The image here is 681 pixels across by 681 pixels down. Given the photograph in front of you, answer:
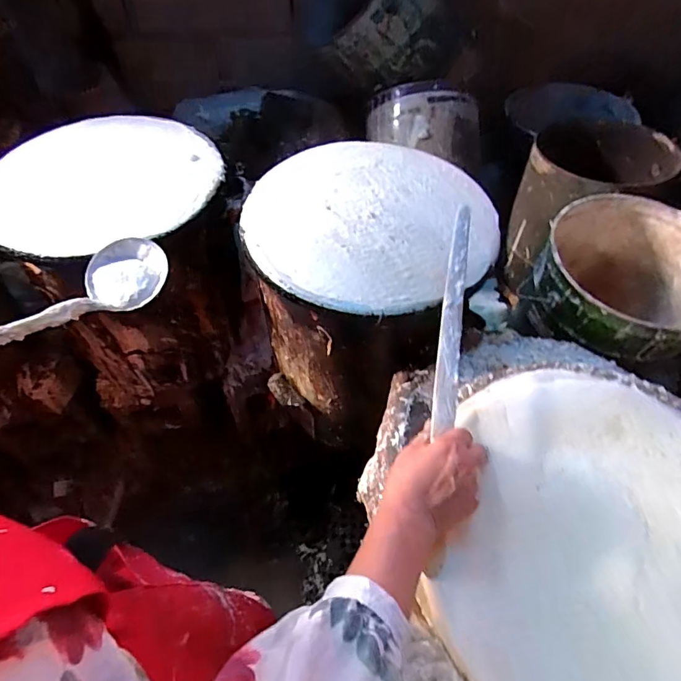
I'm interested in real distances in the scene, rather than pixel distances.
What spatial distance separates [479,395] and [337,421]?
1.235 ft

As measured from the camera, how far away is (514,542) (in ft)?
1.596

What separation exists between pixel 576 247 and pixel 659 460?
1.899ft

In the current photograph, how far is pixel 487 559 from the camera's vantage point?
0.476 metres

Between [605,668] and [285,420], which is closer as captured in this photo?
[605,668]

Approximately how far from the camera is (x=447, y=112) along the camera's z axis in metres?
1.130

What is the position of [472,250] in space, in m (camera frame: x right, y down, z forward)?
(0.190, -0.130, 0.692)

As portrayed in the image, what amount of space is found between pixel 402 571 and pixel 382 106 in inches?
42.41

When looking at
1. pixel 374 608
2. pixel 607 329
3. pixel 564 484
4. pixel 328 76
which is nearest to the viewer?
pixel 374 608

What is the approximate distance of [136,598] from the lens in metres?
0.389

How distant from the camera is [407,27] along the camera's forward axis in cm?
106.9

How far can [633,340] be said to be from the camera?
29.54 inches

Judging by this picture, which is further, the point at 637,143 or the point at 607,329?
the point at 637,143

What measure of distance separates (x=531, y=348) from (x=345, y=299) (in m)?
0.320

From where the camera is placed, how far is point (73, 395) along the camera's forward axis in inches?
44.21

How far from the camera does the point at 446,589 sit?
0.454m

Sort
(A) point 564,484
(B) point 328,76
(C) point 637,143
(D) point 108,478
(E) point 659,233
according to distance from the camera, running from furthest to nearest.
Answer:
(D) point 108,478
(B) point 328,76
(C) point 637,143
(E) point 659,233
(A) point 564,484

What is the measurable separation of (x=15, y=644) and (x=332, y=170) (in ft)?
2.401

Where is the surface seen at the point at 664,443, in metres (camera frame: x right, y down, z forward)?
(0.365, 0.116, 0.540)

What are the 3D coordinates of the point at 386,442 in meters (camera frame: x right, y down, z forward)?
(0.062, 0.137, 0.643)

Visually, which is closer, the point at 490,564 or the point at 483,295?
the point at 490,564

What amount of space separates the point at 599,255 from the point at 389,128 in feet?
1.849

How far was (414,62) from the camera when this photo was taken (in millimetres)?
1141
